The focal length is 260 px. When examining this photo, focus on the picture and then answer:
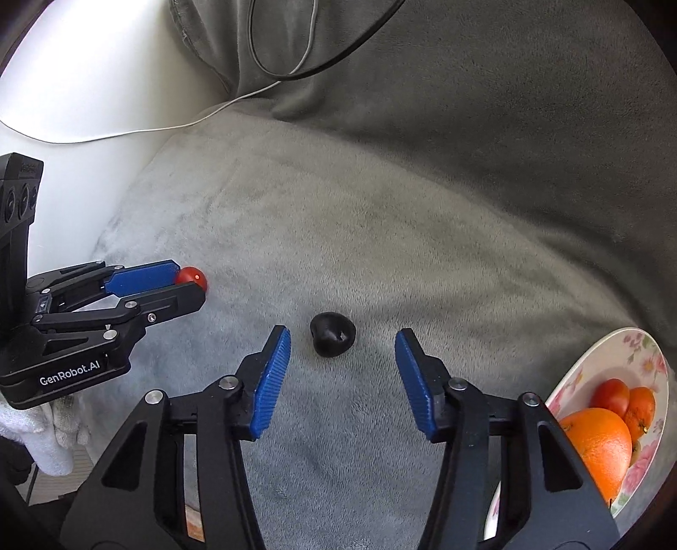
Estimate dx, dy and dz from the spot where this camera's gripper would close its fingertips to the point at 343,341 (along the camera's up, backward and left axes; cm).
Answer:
(-0.2, -0.1, -0.1)

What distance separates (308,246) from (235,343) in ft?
0.262

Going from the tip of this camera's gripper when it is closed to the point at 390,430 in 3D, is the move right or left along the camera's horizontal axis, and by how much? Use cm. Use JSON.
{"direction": "right", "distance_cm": 2.7}

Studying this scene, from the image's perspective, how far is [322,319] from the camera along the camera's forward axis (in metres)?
0.134

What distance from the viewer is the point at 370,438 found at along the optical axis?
123 millimetres

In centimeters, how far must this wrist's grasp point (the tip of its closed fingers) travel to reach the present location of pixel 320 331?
1.2

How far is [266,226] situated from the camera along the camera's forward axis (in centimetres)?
17.9

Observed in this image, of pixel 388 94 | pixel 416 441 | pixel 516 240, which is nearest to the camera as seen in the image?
pixel 416 441

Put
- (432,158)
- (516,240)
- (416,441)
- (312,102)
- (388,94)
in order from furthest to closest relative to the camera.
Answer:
(312,102), (432,158), (388,94), (516,240), (416,441)

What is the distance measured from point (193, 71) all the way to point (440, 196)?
1.105 ft

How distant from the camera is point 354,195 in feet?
0.569

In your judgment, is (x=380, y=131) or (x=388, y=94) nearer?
(x=388, y=94)

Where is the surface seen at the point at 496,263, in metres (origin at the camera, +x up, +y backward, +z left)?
(0.002, -0.140, -0.096)

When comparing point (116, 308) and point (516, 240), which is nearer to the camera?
point (116, 308)

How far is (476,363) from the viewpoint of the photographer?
0.125 metres

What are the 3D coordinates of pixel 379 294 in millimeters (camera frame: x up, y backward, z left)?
(-16, -148, -23)

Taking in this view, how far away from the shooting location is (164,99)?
0.222 meters

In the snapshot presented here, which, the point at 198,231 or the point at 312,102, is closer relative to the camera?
the point at 198,231

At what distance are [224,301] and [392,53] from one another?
8.06 inches

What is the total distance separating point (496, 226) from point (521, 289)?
0.146 feet

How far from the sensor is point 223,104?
25.6cm

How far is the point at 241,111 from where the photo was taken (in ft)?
0.789

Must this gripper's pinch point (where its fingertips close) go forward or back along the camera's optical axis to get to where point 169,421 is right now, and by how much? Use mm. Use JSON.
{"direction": "back", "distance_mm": 72}

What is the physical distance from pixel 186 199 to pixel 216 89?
0.200m

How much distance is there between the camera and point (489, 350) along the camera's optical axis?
4.96 inches

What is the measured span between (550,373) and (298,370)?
0.155 m

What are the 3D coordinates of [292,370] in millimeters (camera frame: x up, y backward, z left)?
(-61, -144, 28)
